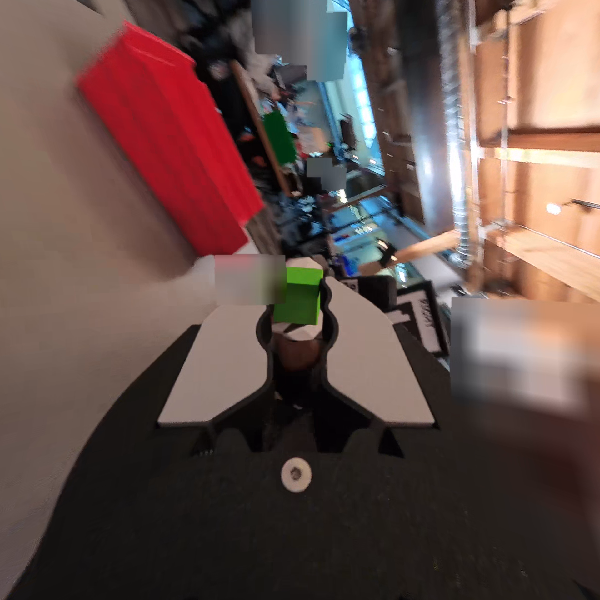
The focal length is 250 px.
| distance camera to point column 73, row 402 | 206 mm |
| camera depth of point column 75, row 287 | 237 mm |
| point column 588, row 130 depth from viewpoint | 2436 mm |
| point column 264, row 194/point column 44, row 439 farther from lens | Point column 264, row 194 |
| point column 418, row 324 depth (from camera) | 771 mm |
